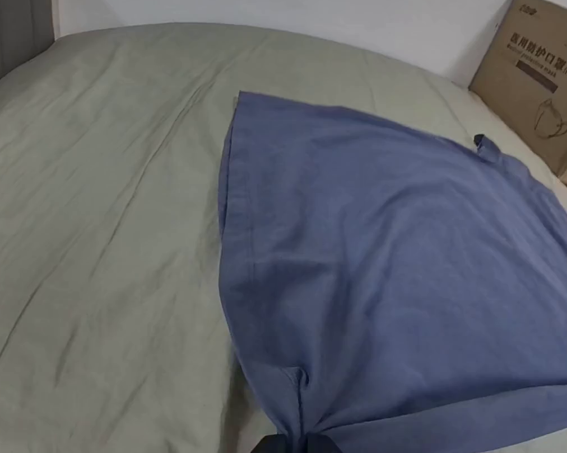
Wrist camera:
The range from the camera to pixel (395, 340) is 0.20 metres.
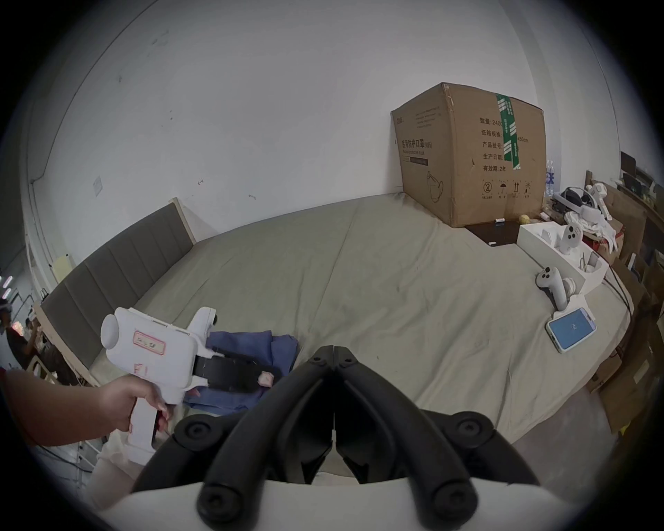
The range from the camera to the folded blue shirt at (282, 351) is 0.30 metres.
